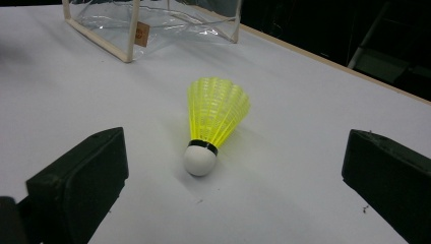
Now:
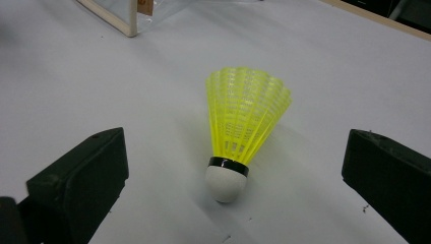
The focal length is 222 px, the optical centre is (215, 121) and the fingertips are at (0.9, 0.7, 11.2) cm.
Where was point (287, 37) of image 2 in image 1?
[254, 69]
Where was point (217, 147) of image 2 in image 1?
[194, 133]
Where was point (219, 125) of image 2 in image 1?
[195, 118]
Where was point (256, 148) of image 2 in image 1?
[223, 136]
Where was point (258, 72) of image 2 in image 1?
[225, 81]
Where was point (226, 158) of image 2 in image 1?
[201, 140]
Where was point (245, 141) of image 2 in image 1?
[215, 129]
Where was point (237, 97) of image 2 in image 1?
[209, 97]
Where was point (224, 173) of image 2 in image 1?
[199, 149]
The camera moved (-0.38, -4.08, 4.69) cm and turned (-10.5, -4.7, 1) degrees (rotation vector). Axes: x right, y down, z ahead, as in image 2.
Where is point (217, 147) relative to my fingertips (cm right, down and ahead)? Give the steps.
In image 1: (194, 133)
Lens distortion: small
Without the rotation = (194, 133) rotated by (10.5, 4.7, -1) degrees = (212, 92)
Disparity in y = 92 - 147 = -55 px
Pixels from centre = 92 - 121 = -29 px
Depth = (focal length · move down - pixels from centre · move ahead) / disparity = (222 · (-4.08) - (-29) · 4.69) / (-55) = (-905.76 - (-136.01)) / (-55) = -769.75 / (-55) = 14.0 cm
Right of the camera = (x - centre x) · depth / focal length = (217 - 215) · 14.0 / 222 = 0.1 cm
Down from the camera = (y - centre y) · depth / focal length = (147 - 121) · 14.0 / 222 = 1.6 cm
From the fingertips = (right, down, depth) - fingertips = (0.1, 1.6, 14.0) - (0.9, 0.7, 11.2) = (-0.8, 0.9, 2.8) cm
Is that point where the fingertips would close? no
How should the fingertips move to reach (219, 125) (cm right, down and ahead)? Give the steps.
In image 1: (195, 118)
Lens distortion: small
Without the rotation = (195, 118) rotated by (10.5, 4.7, -1) degrees = (213, 77)
Disparity in y = 77 - 125 = -48 px
Pixels from centre = 77 - 121 = -44 px
Depth = (focal length · move down - pixels from centre · move ahead) / disparity = (222 · (-4.08) - (-44) · 4.69) / (-48) = (-905.76 - (-206.36)) / (-48) = -699.4 / (-48) = 14.6 cm
Right of the camera = (x - centre x) · depth / focal length = (219 - 215) · 14.6 / 222 = 0.3 cm
Down from the camera = (y - centre y) · depth / focal length = (125 - 121) · 14.6 / 222 = 0.3 cm
From the fingertips = (right, down, depth) - fingertips = (0.3, 0.3, 14.6) - (0.9, 0.7, 11.2) = (-0.6, -0.4, 3.4) cm
Is that point where the fingertips would close? no
